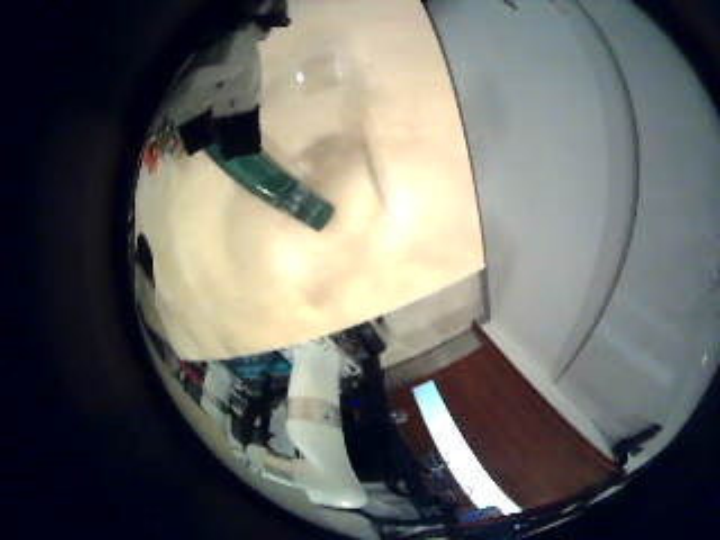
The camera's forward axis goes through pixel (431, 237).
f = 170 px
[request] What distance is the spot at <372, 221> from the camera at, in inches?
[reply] about 8 inches
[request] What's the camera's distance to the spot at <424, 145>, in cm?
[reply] about 20 centimetres
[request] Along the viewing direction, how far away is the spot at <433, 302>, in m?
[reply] about 1.22 metres
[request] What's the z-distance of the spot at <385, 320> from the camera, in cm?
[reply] about 111 centimetres
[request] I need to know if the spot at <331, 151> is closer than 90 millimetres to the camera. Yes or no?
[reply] no
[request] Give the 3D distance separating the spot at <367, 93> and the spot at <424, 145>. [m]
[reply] about 0.10 metres
